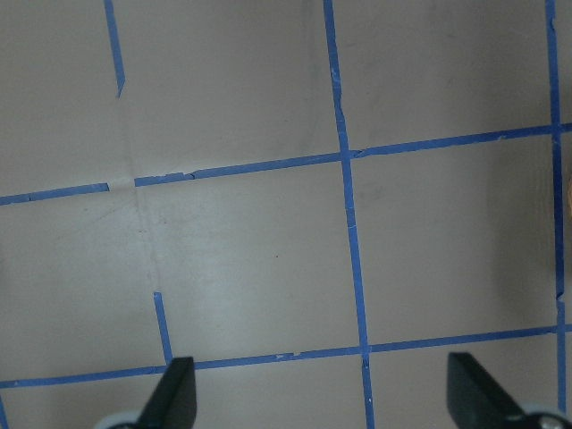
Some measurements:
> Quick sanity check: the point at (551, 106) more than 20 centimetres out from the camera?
Yes
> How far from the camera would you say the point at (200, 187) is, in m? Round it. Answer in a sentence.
The point at (200, 187) has a depth from the camera of 0.49 metres.
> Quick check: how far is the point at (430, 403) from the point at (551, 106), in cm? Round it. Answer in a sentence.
In the real scene, the point at (430, 403) and the point at (551, 106) are separated by 38 centimetres, point to point.
